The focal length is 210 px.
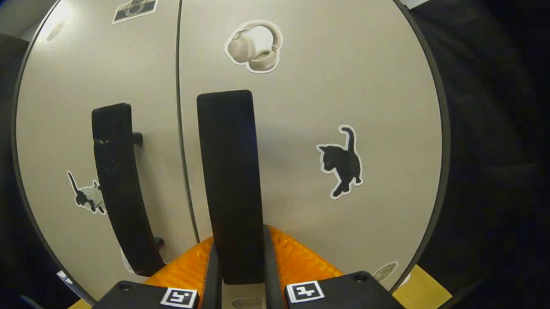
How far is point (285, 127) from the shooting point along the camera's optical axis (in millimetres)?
141

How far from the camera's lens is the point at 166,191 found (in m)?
0.131

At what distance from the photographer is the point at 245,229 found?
0.366ft

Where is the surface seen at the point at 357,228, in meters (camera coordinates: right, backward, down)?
(0.077, -0.160, 0.074)

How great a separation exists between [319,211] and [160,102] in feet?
0.506

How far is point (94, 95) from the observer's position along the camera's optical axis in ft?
0.370

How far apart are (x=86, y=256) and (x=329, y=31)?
1.227ft

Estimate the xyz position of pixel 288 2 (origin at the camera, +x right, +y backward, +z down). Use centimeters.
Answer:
(2.2, -13.2, -15.3)

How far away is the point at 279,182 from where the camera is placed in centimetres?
14.4

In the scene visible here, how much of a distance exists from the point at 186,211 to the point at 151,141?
2.58 inches

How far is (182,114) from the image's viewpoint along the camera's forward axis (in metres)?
0.128

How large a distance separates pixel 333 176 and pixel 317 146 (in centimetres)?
3.0

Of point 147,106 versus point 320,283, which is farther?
point 147,106

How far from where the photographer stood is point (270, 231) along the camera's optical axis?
136mm

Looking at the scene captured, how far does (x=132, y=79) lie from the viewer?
0.388ft

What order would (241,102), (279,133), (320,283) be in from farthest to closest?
(279,133)
(241,102)
(320,283)

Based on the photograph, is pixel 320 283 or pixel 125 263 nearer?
pixel 320 283

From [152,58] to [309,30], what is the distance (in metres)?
0.132

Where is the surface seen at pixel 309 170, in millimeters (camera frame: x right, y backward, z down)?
(26, -146, 13)

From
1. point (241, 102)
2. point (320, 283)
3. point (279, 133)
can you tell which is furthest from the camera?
point (279, 133)

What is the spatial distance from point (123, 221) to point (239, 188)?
78mm

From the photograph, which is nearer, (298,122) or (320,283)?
(320,283)

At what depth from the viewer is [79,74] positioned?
0.348ft
